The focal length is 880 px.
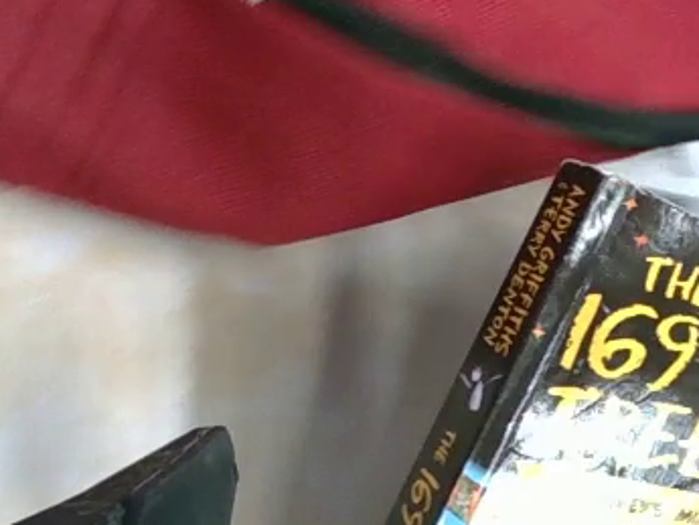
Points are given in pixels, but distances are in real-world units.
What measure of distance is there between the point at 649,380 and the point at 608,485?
26 mm

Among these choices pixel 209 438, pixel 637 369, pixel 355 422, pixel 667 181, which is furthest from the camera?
pixel 667 181

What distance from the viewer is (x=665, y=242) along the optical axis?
6.97 inches

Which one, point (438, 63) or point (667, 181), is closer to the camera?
point (438, 63)

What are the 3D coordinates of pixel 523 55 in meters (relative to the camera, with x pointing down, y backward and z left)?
(-0.050, -0.215, -0.043)

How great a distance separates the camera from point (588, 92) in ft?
0.726

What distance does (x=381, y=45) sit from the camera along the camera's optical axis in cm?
19.5

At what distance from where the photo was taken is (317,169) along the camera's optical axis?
0.668 feet

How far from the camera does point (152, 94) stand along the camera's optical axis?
0.620ft

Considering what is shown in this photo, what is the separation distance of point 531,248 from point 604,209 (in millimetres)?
19

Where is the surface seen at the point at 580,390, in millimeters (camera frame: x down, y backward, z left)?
(27, -181, -49)

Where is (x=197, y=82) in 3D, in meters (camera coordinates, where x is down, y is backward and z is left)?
(-0.037, -0.190, 0.030)

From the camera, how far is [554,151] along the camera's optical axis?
220 mm

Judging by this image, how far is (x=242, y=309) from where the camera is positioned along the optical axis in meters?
0.247

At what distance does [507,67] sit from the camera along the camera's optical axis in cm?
21.2

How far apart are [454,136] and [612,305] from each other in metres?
0.057

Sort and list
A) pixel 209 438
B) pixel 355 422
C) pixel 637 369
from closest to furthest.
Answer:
pixel 209 438 < pixel 637 369 < pixel 355 422

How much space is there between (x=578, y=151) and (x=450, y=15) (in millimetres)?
47

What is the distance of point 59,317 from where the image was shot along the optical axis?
22.2 cm

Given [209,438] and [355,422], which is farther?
[355,422]

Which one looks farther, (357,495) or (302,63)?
(357,495)

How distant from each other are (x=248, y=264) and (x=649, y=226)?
0.381ft

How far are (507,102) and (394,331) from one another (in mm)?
89
